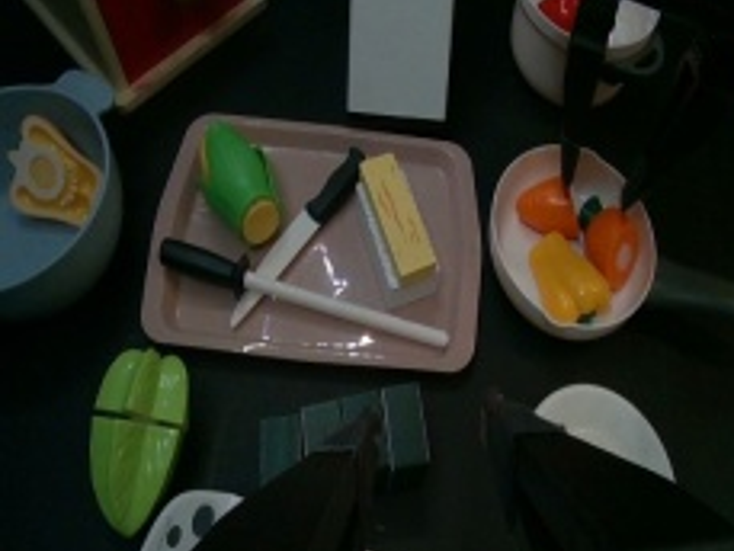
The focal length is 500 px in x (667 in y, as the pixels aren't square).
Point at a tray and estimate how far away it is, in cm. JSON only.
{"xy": [177, 309], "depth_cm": 31.9}
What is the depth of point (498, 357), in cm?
32.7
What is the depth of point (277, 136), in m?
0.365
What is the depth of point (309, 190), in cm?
35.7
